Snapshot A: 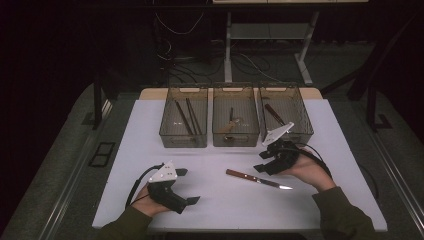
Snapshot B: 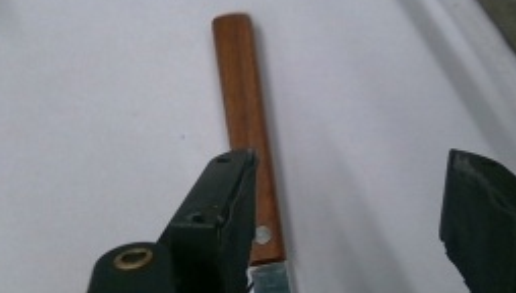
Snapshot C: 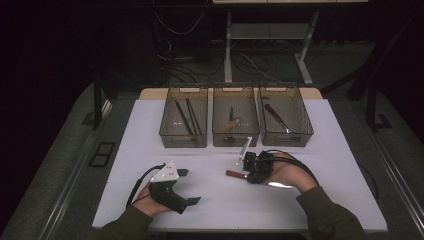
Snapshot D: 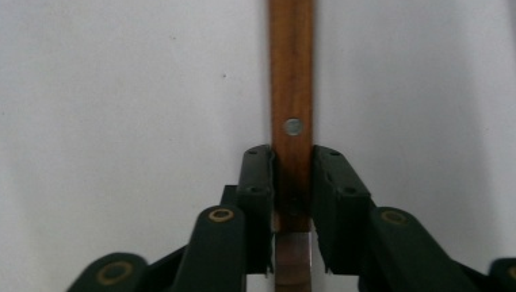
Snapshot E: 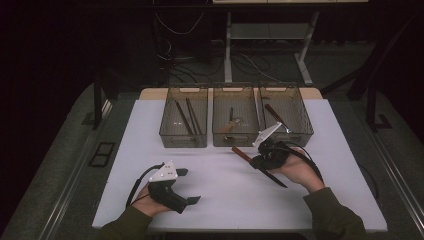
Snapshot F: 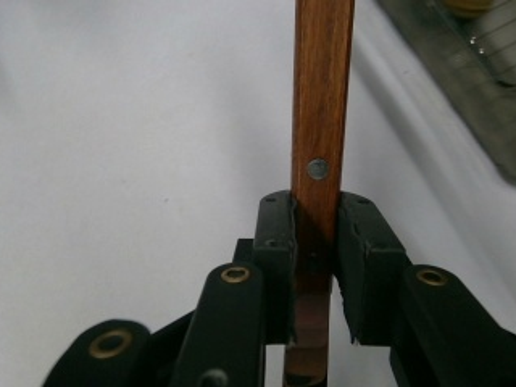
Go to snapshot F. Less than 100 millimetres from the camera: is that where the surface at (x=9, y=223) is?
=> No
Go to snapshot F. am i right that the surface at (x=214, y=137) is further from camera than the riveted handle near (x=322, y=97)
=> Yes
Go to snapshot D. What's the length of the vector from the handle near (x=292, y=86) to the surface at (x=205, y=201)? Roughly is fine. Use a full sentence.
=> A straight line from the handle near (x=292, y=86) to the surface at (x=205, y=201) would be 54 millimetres long.
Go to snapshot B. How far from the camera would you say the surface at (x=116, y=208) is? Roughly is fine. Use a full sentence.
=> The scene depth at the surface at (x=116, y=208) is 171 millimetres.
